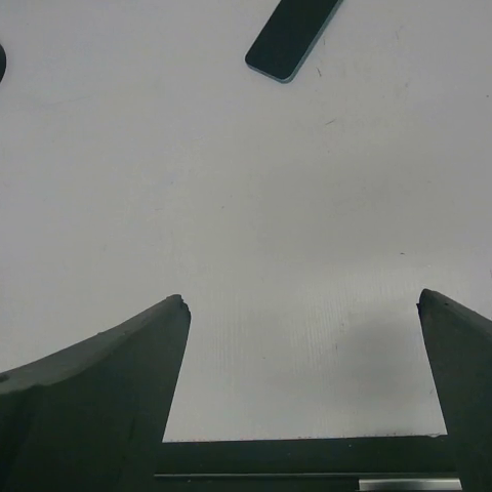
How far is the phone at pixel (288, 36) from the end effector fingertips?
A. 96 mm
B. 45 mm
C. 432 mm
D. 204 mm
C

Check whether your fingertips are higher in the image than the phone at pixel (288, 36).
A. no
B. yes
A

